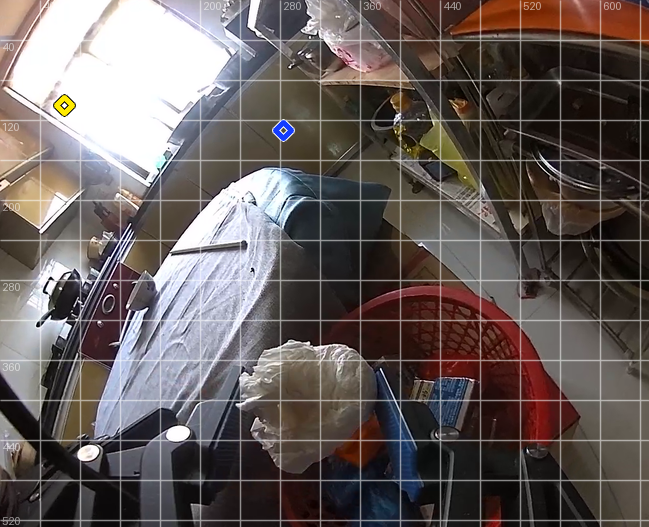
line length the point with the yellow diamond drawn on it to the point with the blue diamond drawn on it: 68 inches
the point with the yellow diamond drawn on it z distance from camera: 59 inches
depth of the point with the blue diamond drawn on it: 60 inches
